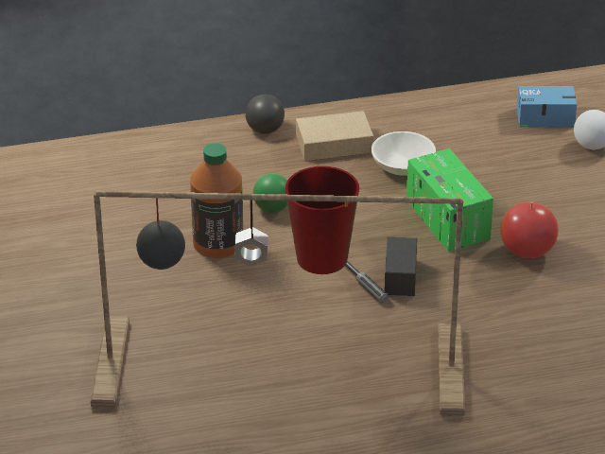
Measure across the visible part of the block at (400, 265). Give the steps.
Real span ≈ 3.8 cm
Opposite edges: (386, 265), (415, 267)
Span in the image = sqrt((415 - 386)^2 + (267 - 265)^2) = 29 px
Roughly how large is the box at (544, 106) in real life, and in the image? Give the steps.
Real span ≈ 8.4 cm
Opposite edges: (517, 106), (576, 106)
Span in the image = 576 - 517 = 59 px
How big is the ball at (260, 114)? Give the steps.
Real span ≈ 5.5 cm
Opposite edges: (245, 114), (284, 114)
Span in the image = 284 - 245 = 39 px
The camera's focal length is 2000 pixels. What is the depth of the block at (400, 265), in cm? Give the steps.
Distance = focal length * real span / span in the image = 2000 * 3.8 / 29 = 262.1 cm
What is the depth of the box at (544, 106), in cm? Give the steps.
Distance = focal length * real span / span in the image = 2000 * 8.4 / 59 = 284.7 cm
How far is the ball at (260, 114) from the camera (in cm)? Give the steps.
Distance = focal length * real span / span in the image = 2000 * 5.5 / 39 = 282.1 cm
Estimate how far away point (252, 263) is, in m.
2.377
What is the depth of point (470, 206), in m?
2.628
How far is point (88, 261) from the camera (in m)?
2.647
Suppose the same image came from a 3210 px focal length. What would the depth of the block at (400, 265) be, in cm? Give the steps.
Distance = focal length * real span / span in the image = 3210 * 3.8 / 29 = 420.6 cm
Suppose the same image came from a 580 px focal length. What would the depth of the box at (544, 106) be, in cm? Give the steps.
Distance = focal length * real span / span in the image = 580 * 8.4 / 59 = 82.6 cm
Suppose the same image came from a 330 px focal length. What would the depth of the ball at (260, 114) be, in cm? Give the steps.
Distance = focal length * real span / span in the image = 330 * 5.5 / 39 = 46.5 cm
